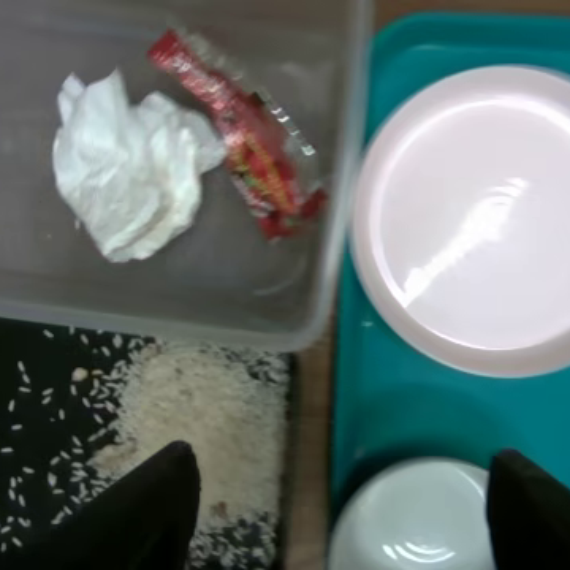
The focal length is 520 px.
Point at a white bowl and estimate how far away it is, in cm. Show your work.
Location: (510, 222)
Endpoints: (489, 373), (530, 69)
Apparent size = √((530 − 489)² + (373 − 69)²) = 307 px
True size ≈ 18.1 cm
Depth = focal length × true size / apparent size = 520 × 18.1 / 307 = 30.7 cm
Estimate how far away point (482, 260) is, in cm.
32.2
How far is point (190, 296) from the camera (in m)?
0.32
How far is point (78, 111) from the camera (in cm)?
28.4
